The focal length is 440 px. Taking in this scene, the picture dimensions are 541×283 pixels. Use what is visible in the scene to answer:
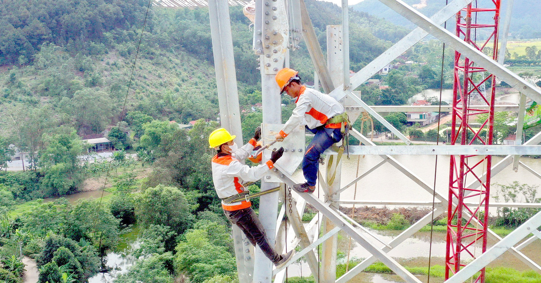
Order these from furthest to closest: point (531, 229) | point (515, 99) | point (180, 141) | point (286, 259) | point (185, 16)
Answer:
1. point (185, 16)
2. point (515, 99)
3. point (180, 141)
4. point (286, 259)
5. point (531, 229)

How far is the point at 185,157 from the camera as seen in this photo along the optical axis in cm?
3025

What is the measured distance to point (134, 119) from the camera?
4412cm

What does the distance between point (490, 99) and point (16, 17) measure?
61251mm

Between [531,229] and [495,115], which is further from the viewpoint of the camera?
[495,115]

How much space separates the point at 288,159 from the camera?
4742 millimetres

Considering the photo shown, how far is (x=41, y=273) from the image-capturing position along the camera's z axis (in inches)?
727

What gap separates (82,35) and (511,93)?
174 ft

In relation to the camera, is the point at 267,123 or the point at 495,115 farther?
the point at 495,115

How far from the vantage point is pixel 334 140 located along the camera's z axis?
4.87 metres

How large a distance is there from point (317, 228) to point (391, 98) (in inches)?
1804

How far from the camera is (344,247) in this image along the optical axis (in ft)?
65.4

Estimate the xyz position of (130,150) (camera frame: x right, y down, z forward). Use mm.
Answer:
(-13048, 817, 40938)

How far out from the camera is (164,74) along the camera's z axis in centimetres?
5728

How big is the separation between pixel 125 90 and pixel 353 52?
1174 inches

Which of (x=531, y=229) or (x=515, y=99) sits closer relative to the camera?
(x=531, y=229)

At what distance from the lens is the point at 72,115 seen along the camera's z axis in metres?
44.5

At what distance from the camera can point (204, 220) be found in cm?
2320

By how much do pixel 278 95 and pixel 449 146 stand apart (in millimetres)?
1814

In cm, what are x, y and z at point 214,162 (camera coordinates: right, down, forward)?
(-62, 23, 489)

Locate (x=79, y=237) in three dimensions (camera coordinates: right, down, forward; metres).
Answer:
(-9.94, 5.00, 22.89)

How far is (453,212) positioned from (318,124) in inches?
161

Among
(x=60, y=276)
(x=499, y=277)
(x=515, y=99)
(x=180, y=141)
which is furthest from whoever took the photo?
(x=515, y=99)
